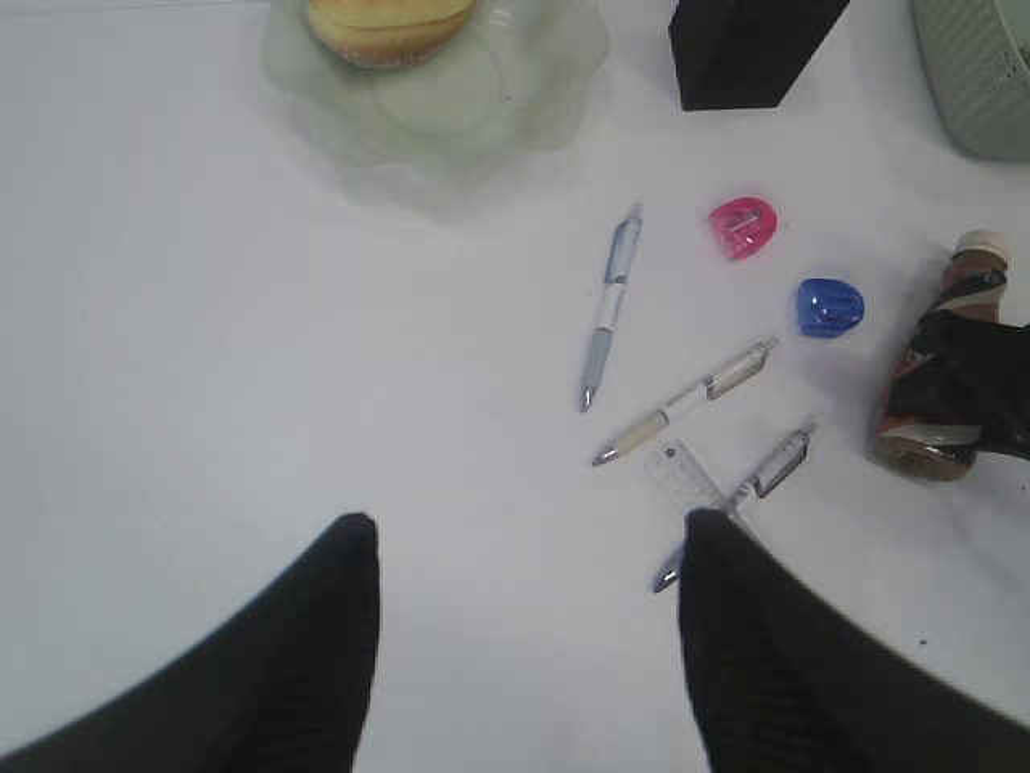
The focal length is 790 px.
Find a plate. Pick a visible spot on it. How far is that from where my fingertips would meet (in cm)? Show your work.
Where the fingertips would meet: pixel (531, 569), depth ≈ 12.0 cm
Plate: pixel (506, 89), depth ≈ 55.1 cm
Ahead = object depth - fingertip depth = 55.1 - 12.0 = 43.1 cm
Right of the fingertips ≈ -0.9 cm
Down from the fingertips ≈ -21.9 cm
Distance = √(ahead² + right² + down²) = √(43.1² + (-0.9)² + (-21.9)²) = 48.4 cm
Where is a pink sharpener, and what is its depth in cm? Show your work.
Location: (745, 224)
Edge pixels: (720, 239), (774, 210)
Apparent size = √((774 - 720)² + (239 - 210)²) = 61 px
Physical size ≈ 3.9 cm
Depth = focal length · physical size / apparent size = 790 · 3.9 / 61 = 50.5 cm
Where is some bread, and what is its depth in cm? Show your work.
Location: (377, 33)
Edge pixels: (316, 34), (454, 34)
Apparent size = 454 - 316 = 138 px
Physical size ≈ 9.1 cm
Depth = focal length · physical size / apparent size = 790 · 9.1 / 138 = 52.1 cm
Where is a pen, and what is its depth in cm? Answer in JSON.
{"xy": [623, 242], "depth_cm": 52.2}
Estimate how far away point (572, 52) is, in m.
0.524
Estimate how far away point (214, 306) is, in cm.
49.3
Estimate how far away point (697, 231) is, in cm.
53.8
